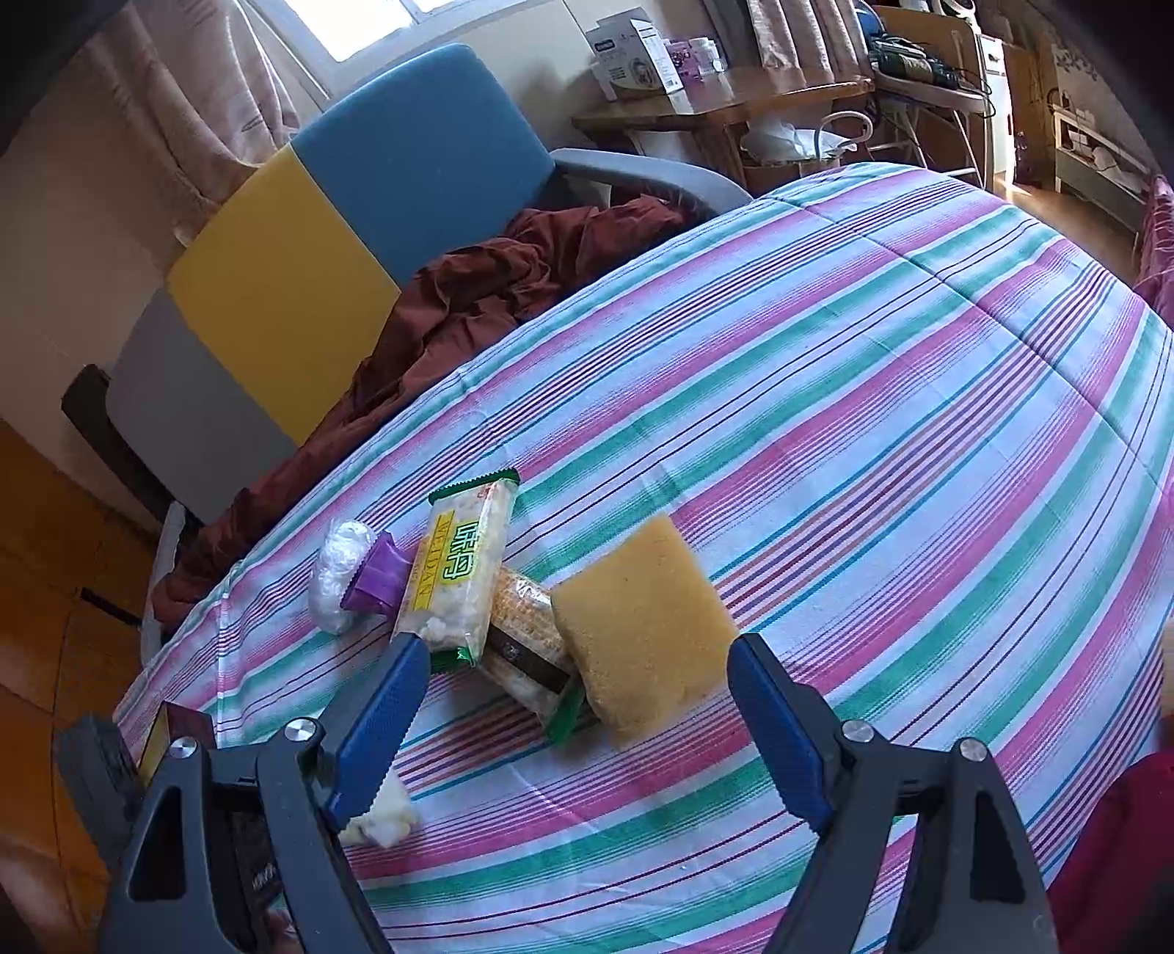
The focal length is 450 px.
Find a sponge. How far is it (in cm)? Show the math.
Pixel: (646, 627)
Opposite edges: (580, 670), (713, 589)
Span in pixels = √((713 - 580)² + (670 - 589)²) = 156 px
Actual span ≈ 5.3 cm
Distance = focal length · actual span / span in pixels = 450 · 5.3 / 156 = 15.3 cm
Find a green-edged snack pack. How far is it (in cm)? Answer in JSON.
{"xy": [446, 604], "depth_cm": 19.0}
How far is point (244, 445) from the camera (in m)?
0.773
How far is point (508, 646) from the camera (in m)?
0.192
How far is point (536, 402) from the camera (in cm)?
29.4
